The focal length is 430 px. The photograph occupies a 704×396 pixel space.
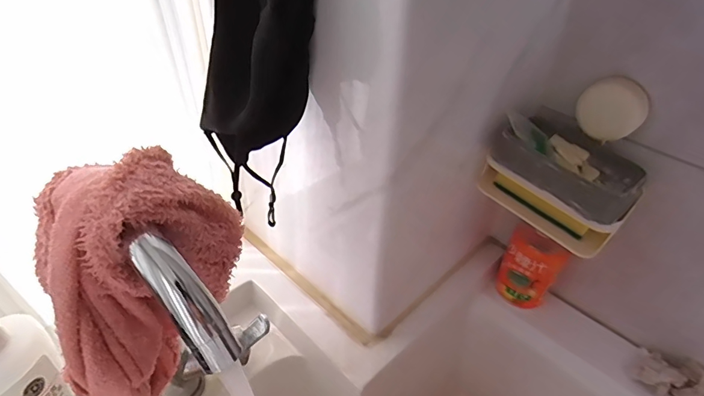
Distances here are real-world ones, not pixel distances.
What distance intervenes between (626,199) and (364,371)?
289 millimetres

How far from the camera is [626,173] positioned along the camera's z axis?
0.39 meters

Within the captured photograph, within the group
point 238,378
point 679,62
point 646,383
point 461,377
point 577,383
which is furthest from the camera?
point 461,377

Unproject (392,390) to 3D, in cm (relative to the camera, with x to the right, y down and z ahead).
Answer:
(6.0, 28.8, 64.2)

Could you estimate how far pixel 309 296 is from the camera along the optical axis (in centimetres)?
51.5

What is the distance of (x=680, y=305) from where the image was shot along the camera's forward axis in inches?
17.11

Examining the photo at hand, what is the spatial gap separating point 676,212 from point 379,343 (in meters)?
0.32

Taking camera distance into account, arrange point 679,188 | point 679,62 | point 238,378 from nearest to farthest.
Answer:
point 238,378 → point 679,62 → point 679,188

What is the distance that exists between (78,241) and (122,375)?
0.09 m

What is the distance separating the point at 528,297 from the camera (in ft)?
1.67

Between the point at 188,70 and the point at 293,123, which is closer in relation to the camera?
the point at 293,123

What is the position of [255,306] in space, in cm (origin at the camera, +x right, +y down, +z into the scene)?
(-12.1, 13.5, 53.7)

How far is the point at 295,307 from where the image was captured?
50.0 cm

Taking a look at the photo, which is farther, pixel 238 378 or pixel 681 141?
pixel 681 141

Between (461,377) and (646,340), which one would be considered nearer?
(646,340)

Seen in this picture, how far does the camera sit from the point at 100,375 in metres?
0.24

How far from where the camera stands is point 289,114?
34.9 cm

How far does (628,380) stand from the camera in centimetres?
45.6

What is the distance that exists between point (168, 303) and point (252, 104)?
15.2 cm

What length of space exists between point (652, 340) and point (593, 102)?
0.926 ft

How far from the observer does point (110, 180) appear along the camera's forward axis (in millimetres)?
211

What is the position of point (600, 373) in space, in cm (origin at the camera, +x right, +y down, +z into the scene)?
(27.4, 19.4, 47.3)

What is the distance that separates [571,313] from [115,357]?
49.9 centimetres
